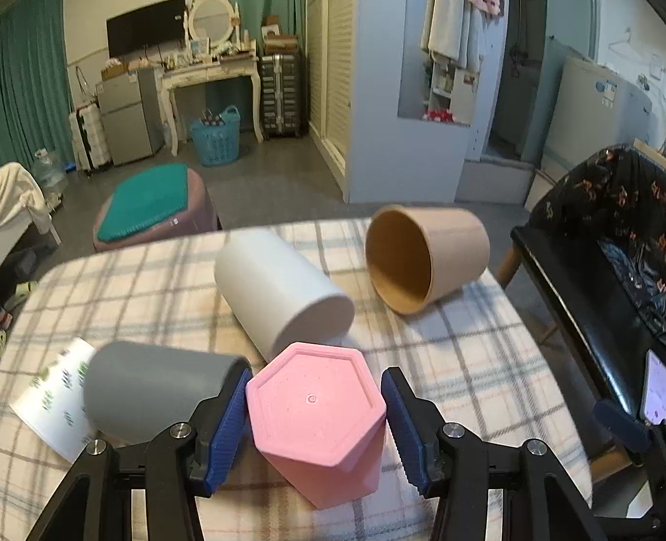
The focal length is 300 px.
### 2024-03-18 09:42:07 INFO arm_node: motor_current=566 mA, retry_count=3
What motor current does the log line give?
566 mA

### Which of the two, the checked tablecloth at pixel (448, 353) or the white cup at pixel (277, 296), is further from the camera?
The checked tablecloth

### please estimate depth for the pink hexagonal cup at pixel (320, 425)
3.7 inches

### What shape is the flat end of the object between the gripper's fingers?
A hexagon

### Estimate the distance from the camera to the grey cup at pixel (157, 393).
4.8 inches

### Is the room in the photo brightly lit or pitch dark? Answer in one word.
Bright

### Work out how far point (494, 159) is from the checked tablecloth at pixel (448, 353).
62.1 inches

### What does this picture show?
A gripper is at a cup on a table with a checked cloth, with several other cups lying on their sides and a lived-in room behind.

